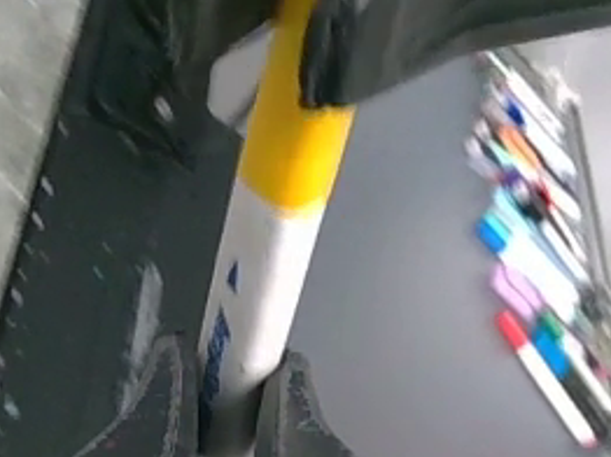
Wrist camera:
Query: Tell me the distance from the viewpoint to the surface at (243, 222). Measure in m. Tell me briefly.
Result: From where the picture was taken, the surface at (243, 222) is about 0.122 m away.
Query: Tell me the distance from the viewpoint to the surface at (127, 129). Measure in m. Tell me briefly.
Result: From where the picture was taken, the surface at (127, 129) is about 0.473 m away.
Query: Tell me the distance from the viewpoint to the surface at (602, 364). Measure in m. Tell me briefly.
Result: From where the picture was taken, the surface at (602, 364) is about 0.776 m away.
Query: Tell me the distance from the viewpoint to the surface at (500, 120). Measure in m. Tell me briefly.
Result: From where the picture was taken, the surface at (500, 120) is about 0.816 m away.
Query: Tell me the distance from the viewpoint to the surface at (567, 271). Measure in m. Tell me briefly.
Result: From where the picture was taken, the surface at (567, 271) is about 0.782 m away.
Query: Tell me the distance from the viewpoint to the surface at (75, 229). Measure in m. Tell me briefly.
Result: From where the picture was taken, the surface at (75, 229) is about 0.425 m away.
